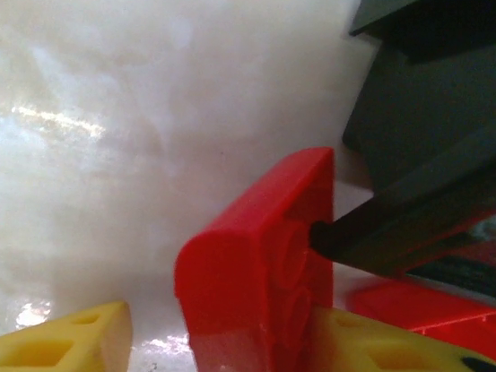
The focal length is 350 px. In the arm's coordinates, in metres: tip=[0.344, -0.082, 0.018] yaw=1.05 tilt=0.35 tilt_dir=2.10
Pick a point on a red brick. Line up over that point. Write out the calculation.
Red brick: at (256, 271)
Where the gripper would land: (216, 320)
Offset right in the image ≈ 0.000 m
Offset up in the image ≈ 0.026 m
Image right, in the arm's axes = (cos(yaw), sin(yaw)) = (cos(1.05), sin(1.05)) = (0.498, 0.867)
Image up, in the arm's axes = (-sin(yaw), cos(yaw)) = (-0.867, 0.498)
Move = offset right × image right + offset up × image up = 0.000 × (0.498, 0.867) + 0.026 × (-0.867, 0.498) = (-0.023, 0.013) m
New position = tip + move = (0.344, -0.082) + (-0.023, 0.013) = (0.321, -0.069) m
Distance to move = √((-0.023)² + 0.013²) = 0.026 m
Lined up before moving (within 0.02 m)? 0.026 ≥ 0.02, so no
